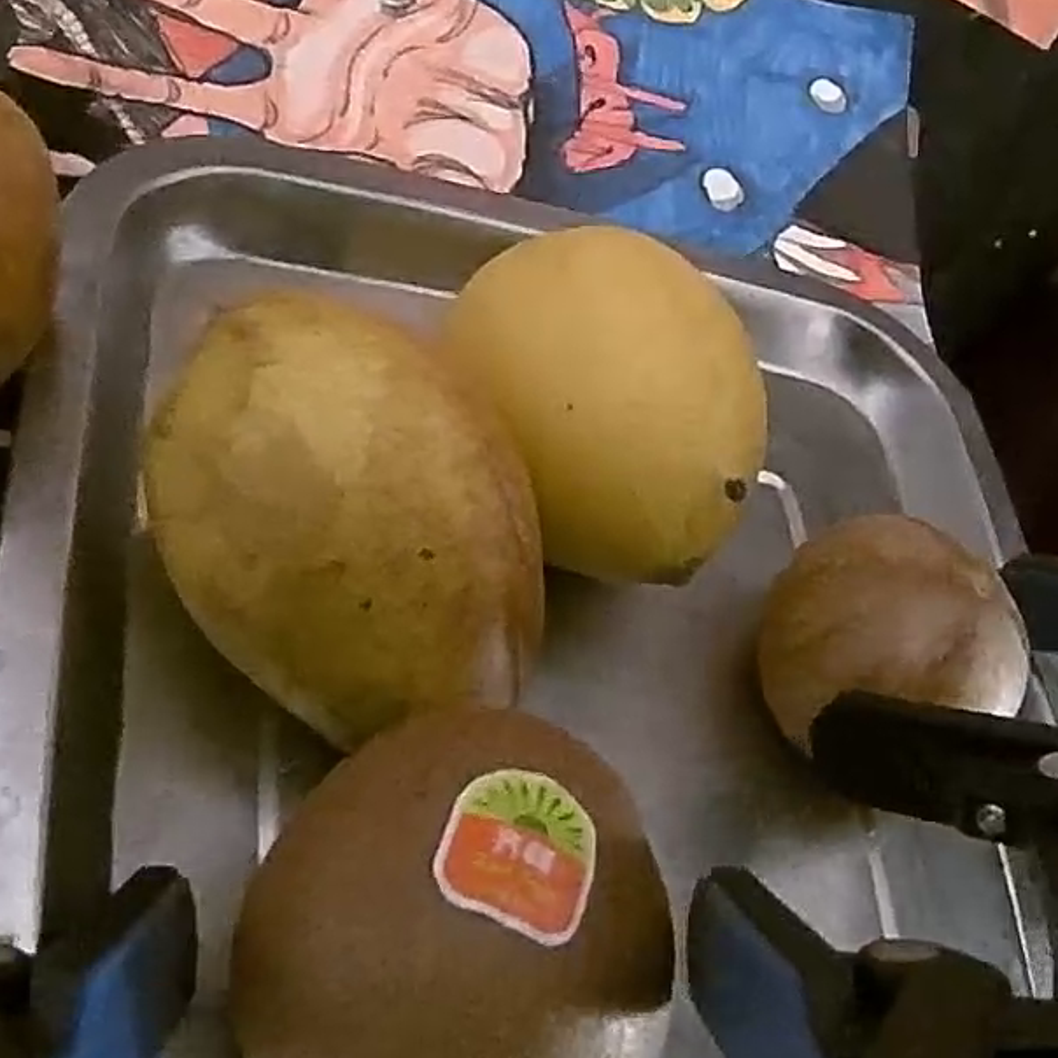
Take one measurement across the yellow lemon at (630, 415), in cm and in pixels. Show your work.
Physical size ≈ 5.9 cm
Opposite edges: (538, 235), (705, 561)
Size in the image = √((705 - 538)² + (561 - 235)²) = 366 px
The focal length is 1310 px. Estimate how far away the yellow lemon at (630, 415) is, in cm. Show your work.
Depth = focal length × physical size / size in the image = 1310 × 5.9 / 366 = 21.1 cm
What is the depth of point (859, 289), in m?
0.31
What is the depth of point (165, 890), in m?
0.13
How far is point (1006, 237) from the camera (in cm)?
94.3
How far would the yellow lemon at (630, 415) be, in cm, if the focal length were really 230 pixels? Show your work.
Depth = focal length × physical size / size in the image = 230 × 5.9 / 366 = 3.7 cm
